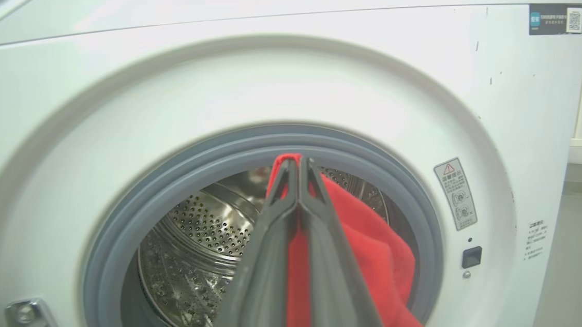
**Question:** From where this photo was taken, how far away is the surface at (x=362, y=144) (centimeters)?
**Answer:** 21.0

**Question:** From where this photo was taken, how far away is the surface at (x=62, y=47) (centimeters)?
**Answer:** 14.7

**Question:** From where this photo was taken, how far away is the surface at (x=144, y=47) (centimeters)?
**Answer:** 15.5

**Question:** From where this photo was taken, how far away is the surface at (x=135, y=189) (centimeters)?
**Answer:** 19.3

